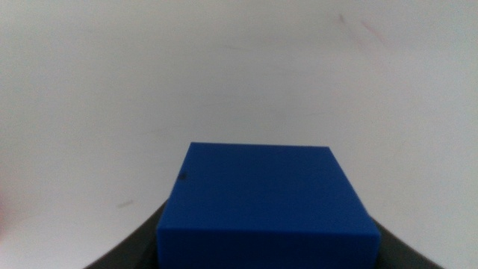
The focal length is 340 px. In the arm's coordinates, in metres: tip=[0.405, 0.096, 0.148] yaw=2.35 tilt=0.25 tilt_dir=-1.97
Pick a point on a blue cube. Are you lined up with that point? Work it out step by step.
Blue cube: at (264, 210)
Going straight down, the gripper lands at: (258, 223)
Offset right in the picture ~ 0.002 m
Offset up in the picture ~ 0.013 m
Picture right, in the arm's axes = (cos(yaw), sin(yaw)) = (cos(2.35), sin(2.35)) = (-0.703, 0.711)
Picture up, in the arm's axes = (-sin(yaw), cos(yaw)) = (-0.711, -0.703)
Move = offset right * picture right + offset up * picture up = 0.002 * (-0.703, 0.711) + 0.013 * (-0.711, -0.703) = (-0.011, -0.008) m
Goal = tip + move = (0.405, 0.096) + (-0.011, -0.008) = (0.394, 0.088) m
Distance to move = sqrt((-0.011)**2 + (-0.008)**2) = 0.014 m
Lined up (within 0.02 m)? 0.014 < 0.02, so yes
